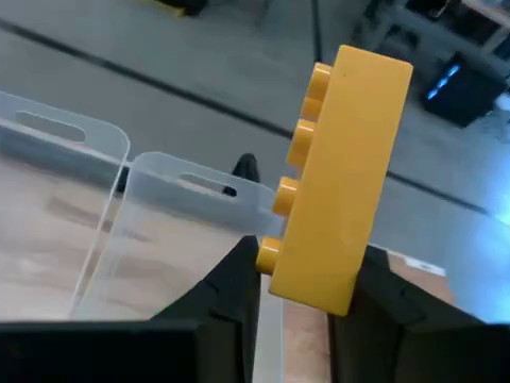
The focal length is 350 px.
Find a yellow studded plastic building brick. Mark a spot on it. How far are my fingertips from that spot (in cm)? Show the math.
Where the fingertips would meet: at (297, 252), depth ~ 10.9 cm
Yellow studded plastic building brick: at (351, 113), depth ~ 8.8 cm
Ahead = object depth - fingertip depth = 8.8 - 10.9 = -2.1 cm
Right of the fingertips ~ 1.2 cm
Down from the fingertips ~ -3.9 cm
Distance = sqrt(ahead**2 + right**2 + down**2) = sqrt((-2.1)**2 + 1.2**2 + (-3.9)**2) = 4.6 cm
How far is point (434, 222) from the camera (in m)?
2.081
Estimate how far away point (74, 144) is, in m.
0.319
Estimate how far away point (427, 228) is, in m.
2.024
